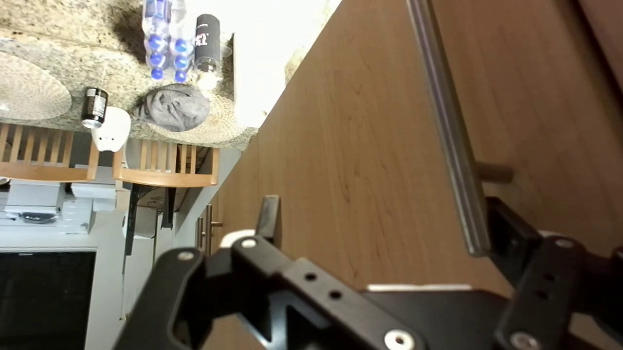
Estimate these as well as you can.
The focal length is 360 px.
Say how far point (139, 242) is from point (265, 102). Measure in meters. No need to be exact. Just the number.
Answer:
3.40
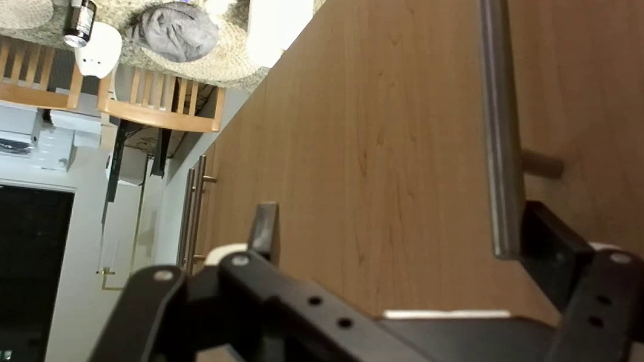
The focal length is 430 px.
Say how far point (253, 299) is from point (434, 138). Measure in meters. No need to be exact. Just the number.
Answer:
0.16
